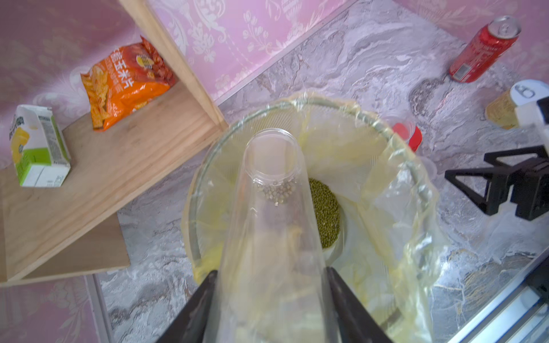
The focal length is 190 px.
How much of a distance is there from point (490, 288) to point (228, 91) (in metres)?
0.732

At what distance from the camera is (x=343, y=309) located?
0.071 meters

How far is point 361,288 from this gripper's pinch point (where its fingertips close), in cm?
14.4

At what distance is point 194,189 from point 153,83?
0.206 metres

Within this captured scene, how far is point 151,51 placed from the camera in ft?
1.133

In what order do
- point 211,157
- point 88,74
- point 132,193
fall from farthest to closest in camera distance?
point 88,74 → point 132,193 → point 211,157

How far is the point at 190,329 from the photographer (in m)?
0.062

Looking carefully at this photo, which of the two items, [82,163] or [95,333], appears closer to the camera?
[82,163]

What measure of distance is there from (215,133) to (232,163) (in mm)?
75

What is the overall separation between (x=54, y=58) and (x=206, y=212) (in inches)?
16.07

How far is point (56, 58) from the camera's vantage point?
1.120 ft

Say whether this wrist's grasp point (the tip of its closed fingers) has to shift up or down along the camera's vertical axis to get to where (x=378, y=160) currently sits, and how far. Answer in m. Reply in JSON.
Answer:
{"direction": "up", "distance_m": 0.058}

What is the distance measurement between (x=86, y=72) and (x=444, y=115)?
2.578ft

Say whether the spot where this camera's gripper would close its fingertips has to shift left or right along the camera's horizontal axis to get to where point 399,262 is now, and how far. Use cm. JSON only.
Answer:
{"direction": "right", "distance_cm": 10.1}

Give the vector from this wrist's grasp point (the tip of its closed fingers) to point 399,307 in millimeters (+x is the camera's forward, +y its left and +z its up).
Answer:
(47, -94, -46)

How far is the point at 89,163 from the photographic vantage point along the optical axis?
32.1cm

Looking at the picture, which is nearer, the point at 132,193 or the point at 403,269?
the point at 403,269

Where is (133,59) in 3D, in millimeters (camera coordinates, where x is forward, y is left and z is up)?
(317, 230, 169)

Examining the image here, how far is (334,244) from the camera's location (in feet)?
1.320

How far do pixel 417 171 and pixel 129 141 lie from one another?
1.320ft

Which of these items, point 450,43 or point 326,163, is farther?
point 450,43

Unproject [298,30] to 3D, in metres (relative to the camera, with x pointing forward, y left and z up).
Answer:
(0.615, -0.085, 0.414)

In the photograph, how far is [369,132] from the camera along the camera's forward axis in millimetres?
208

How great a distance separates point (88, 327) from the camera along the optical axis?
1.566ft

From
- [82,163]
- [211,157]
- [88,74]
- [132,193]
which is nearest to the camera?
[211,157]

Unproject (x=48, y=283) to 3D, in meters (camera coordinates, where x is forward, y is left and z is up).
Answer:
(0.463, 0.539, -0.260)

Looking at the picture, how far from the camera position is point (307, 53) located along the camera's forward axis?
0.593 m
